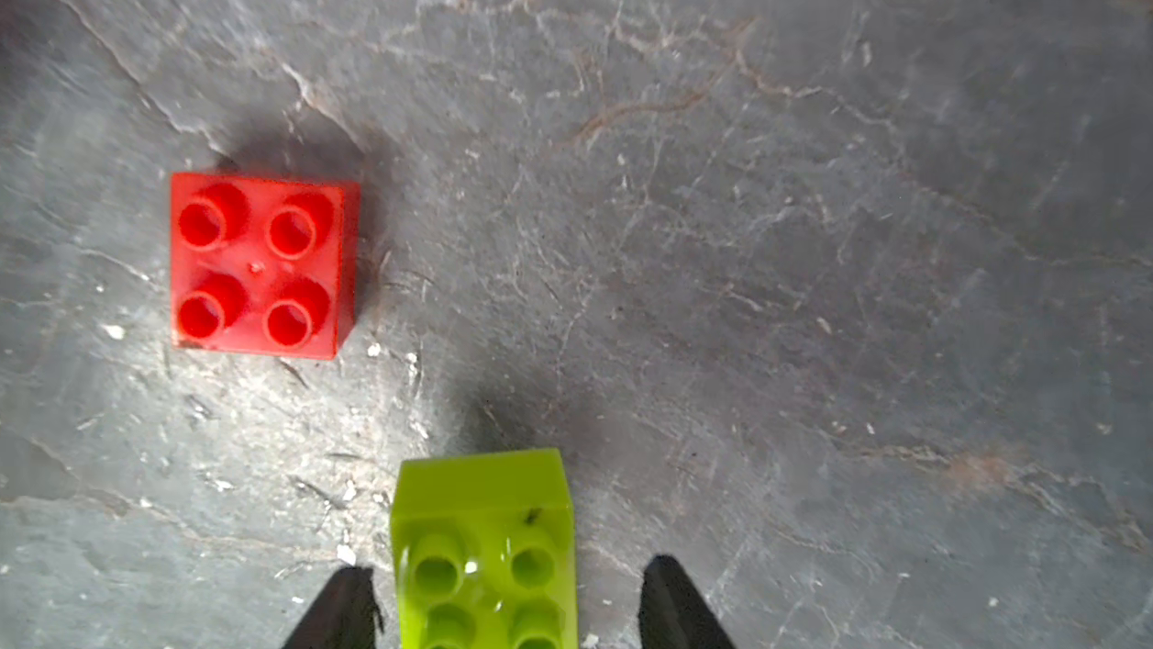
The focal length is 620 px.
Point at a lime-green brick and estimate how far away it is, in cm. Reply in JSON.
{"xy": [481, 514], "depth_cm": 11.2}
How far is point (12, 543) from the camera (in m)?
0.144
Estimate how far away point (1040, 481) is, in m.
0.153
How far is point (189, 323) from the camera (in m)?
0.113
